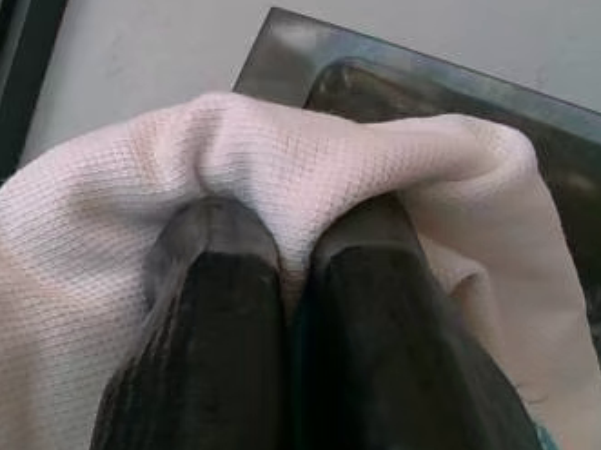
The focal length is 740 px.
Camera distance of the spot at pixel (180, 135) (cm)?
Maybe 8.9 centimetres.

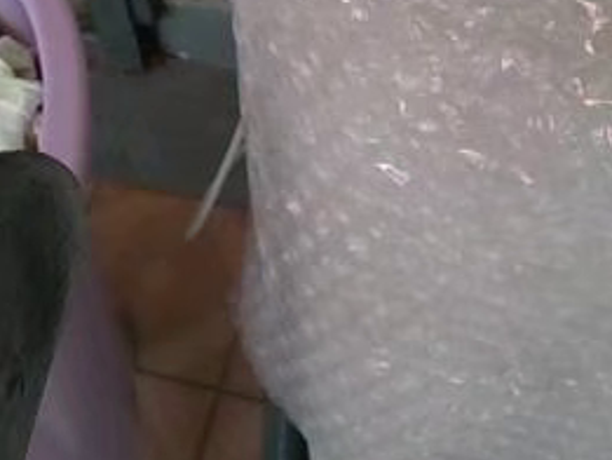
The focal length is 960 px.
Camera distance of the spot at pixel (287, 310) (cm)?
Maybe 29.0 centimetres.

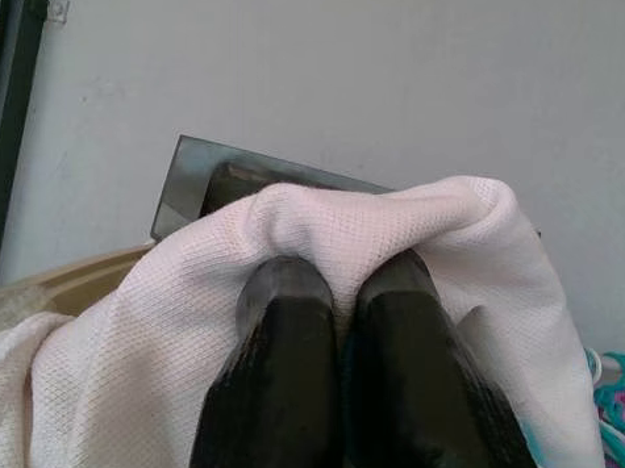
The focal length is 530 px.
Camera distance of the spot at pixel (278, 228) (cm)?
Maybe 8.7 centimetres.

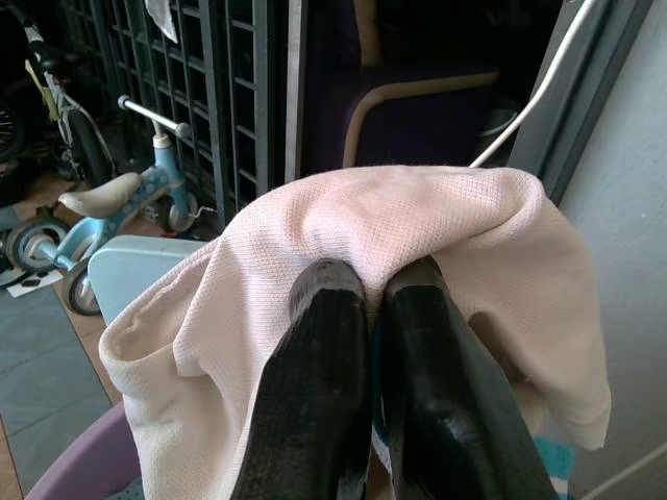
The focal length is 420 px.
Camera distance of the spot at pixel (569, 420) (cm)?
Maybe 11.7 centimetres.

